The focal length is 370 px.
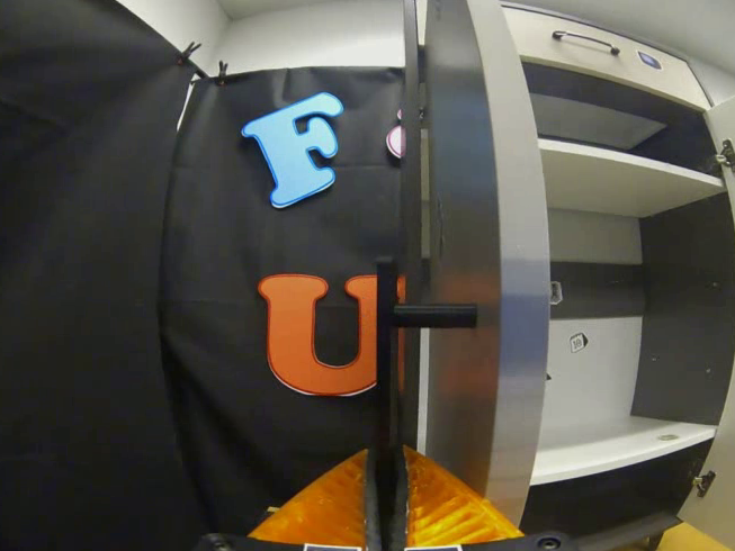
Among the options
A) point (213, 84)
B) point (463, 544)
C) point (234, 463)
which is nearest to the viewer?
point (463, 544)

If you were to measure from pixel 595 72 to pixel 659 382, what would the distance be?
602 mm

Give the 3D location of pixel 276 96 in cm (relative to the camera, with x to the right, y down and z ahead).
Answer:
(-26.7, -58.0, 88.6)

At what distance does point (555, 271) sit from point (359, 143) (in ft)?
1.929

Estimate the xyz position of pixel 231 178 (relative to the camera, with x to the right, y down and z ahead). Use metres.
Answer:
(-0.341, -0.276, 0.823)

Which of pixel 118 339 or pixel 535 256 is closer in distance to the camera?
pixel 535 256

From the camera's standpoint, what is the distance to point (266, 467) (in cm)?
71.7

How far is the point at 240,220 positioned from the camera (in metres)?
0.808

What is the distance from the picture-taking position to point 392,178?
0.846m

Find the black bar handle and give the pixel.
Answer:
(385, 358)

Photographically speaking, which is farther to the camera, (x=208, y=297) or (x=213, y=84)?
(x=213, y=84)

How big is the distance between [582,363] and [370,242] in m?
0.535

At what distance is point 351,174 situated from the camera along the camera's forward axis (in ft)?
2.770

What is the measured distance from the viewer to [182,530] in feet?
1.802

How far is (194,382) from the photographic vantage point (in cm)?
71.8

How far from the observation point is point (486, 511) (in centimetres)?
8.4

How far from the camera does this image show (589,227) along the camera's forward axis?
1.812 feet

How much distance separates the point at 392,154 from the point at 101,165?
2.204 feet
